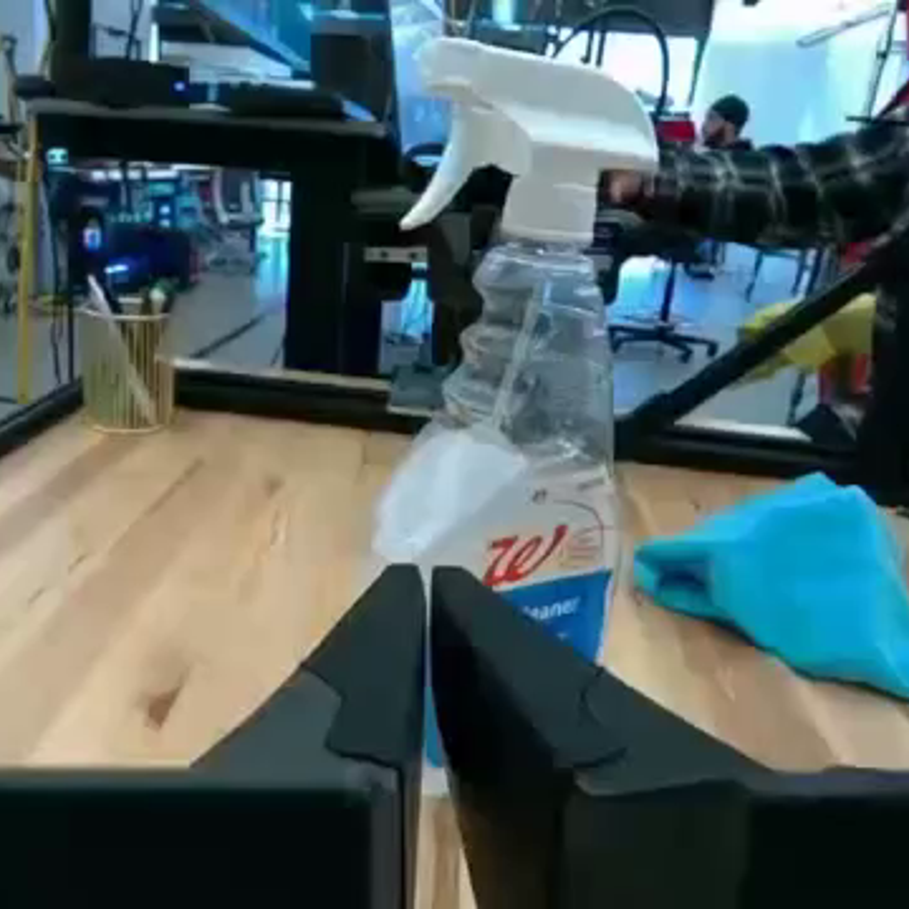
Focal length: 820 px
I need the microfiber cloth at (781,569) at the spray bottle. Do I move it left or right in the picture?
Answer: Left
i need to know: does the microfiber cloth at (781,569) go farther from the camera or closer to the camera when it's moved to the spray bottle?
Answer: Closer
